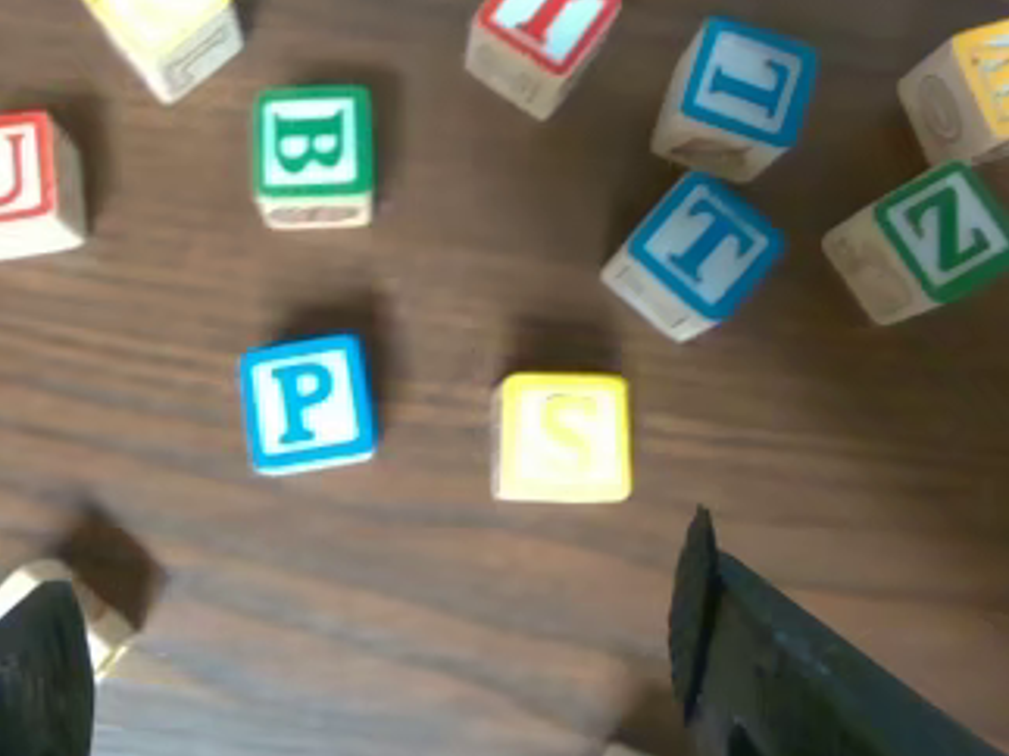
Jaw opening for the yellow cube at <563, 410>?
Answer: Probably around 32 mm.
distance the yellow cube at <563, 410> and the block at <541, 23>
Answer: That's roughly 102 mm.
what depth is the yellow cube at <563, 410> at
Answer: I'd say 246 mm.
